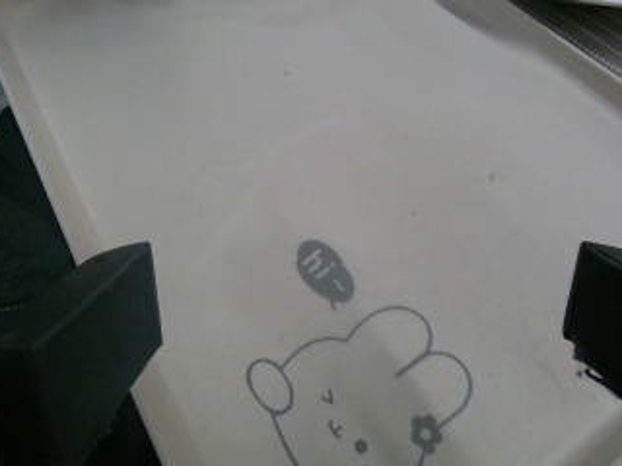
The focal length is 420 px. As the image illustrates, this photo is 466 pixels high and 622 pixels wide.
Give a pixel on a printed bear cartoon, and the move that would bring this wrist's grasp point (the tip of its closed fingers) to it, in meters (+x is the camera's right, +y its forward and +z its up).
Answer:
(362, 399), offset (0.007, 0.043, -0.055)

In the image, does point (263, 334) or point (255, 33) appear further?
point (255, 33)

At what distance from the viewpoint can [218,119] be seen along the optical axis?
22.3cm

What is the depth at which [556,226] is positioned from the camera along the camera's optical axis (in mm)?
186

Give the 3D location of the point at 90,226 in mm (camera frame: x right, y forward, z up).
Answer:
(-100, 194, 3)

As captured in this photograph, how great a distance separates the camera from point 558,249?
0.592ft

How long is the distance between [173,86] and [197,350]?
14.8 centimetres

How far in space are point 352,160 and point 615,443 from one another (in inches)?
6.02

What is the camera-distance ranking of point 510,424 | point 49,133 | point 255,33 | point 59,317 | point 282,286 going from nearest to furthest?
1. point 59,317
2. point 510,424
3. point 282,286
4. point 49,133
5. point 255,33

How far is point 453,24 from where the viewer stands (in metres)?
0.25

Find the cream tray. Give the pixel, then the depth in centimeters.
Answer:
(201, 117), 22.3 centimeters

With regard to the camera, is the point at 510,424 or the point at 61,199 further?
the point at 61,199

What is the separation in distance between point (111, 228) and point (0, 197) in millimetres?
122

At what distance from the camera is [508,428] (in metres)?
0.15

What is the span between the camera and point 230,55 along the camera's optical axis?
246mm

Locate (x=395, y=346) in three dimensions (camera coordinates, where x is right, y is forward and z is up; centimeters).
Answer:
(3.3, 16.4, -4.4)

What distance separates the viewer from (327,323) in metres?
0.17

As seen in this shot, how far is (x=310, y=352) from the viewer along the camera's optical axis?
16.4 centimetres

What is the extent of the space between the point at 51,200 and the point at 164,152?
55mm
